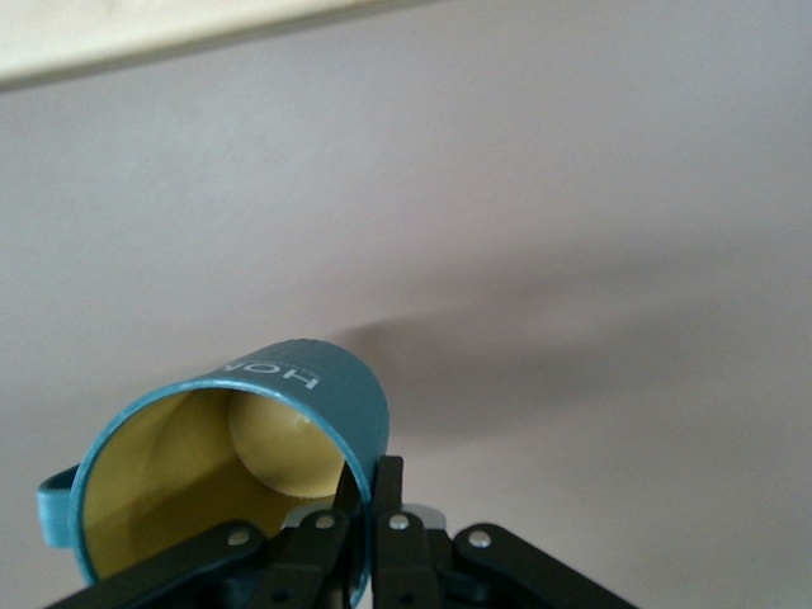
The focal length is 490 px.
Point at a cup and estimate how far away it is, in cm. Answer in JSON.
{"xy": [242, 433], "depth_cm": 21.7}
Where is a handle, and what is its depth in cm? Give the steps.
Pixel: (55, 509)
Opposite edges: (51, 546), (58, 473)
Apparent span = √((58 − 51)² + (546 − 473)²) = 73 px
Real span ≈ 2.2 cm
Depth = focal length × real span / apparent span = 490 × 2.2 / 73 = 14.8 cm
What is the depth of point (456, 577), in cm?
10.7
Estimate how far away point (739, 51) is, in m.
0.276
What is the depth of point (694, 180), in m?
0.290
